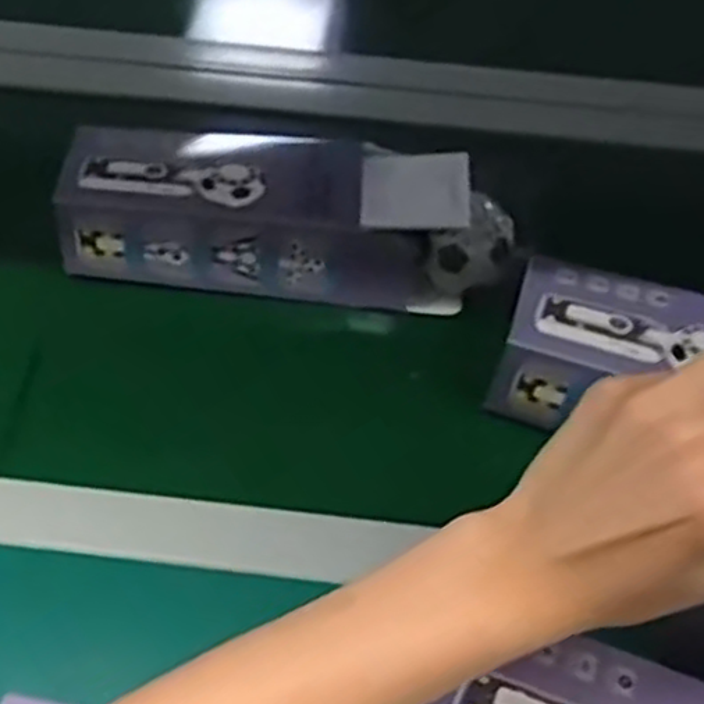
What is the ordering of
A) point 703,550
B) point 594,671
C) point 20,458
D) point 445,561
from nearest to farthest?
point 703,550
point 445,561
point 594,671
point 20,458

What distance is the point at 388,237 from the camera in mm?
620

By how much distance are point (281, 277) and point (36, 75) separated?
368mm

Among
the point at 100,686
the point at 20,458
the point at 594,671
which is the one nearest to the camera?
the point at 594,671

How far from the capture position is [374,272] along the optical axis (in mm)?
632

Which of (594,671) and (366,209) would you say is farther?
(366,209)

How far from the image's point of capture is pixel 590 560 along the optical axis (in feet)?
1.08

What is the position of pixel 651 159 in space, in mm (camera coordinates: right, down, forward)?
(247, -158, 817)

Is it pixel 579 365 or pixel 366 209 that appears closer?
pixel 579 365

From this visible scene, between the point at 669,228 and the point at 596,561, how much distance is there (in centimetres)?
60.5

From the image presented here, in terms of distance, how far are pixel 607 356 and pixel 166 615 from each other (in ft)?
0.95

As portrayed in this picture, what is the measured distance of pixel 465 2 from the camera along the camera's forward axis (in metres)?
1.59

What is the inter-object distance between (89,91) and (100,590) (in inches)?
19.28

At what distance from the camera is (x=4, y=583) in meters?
0.51

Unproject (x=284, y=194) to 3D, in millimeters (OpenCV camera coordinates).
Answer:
(-44, -100, 620)

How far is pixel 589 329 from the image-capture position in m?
0.56

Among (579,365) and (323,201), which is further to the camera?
(323,201)

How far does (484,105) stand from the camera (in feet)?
3.13

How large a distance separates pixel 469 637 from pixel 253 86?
60.3cm

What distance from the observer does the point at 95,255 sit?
0.62 meters

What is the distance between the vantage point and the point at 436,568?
347 millimetres

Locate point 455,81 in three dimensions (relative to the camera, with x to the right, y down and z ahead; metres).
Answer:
(0.101, -0.264, 0.965)
